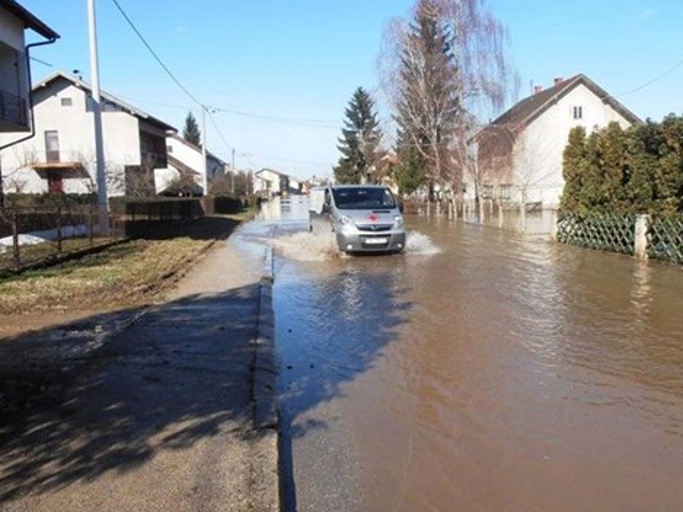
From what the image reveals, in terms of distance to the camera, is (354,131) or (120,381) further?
(354,131)

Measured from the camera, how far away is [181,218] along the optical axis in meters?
34.6

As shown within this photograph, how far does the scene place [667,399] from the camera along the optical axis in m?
5.34

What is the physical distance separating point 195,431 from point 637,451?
126 inches

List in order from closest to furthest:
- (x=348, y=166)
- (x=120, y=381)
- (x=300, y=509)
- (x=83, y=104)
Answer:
(x=300, y=509) → (x=120, y=381) → (x=83, y=104) → (x=348, y=166)

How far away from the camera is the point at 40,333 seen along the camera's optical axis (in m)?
7.73

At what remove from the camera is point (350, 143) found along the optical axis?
7460cm

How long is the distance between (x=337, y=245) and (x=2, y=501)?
13759 mm

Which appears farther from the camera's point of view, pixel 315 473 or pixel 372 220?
pixel 372 220

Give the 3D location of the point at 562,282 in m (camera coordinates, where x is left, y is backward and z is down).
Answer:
(-4.24, -11.71, 0.52)

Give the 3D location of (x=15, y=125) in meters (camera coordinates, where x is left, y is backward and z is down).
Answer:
(12.29, -24.11, -4.92)

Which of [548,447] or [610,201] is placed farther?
[610,201]

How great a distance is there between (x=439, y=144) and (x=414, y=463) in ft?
117

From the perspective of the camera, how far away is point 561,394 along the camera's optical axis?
18.1 ft

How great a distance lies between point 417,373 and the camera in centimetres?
639

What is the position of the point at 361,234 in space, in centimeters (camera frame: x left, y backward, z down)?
(-53, -1601, -55)

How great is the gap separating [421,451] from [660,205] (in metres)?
12.4

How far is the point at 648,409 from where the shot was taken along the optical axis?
513cm

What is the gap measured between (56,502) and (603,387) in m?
4.57

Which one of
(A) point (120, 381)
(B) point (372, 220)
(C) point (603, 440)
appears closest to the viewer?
(C) point (603, 440)

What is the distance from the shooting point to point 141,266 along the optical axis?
14.0 meters

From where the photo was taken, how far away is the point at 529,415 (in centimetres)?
508

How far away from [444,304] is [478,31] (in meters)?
27.3
